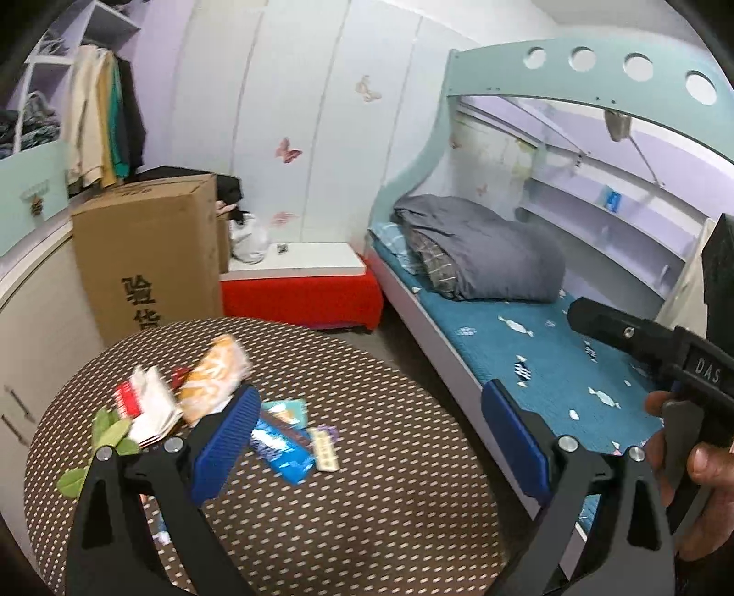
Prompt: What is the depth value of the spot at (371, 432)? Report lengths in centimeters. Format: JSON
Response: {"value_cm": 28.9}

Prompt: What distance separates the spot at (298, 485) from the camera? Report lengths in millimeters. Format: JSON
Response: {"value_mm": 221}

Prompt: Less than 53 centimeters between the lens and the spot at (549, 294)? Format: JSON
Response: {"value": false}

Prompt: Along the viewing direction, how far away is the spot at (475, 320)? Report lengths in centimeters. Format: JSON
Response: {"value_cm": 106.2}

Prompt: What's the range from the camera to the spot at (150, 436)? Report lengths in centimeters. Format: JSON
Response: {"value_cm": 19.0}

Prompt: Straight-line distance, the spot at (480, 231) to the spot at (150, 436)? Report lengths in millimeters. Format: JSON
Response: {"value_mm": 1347}

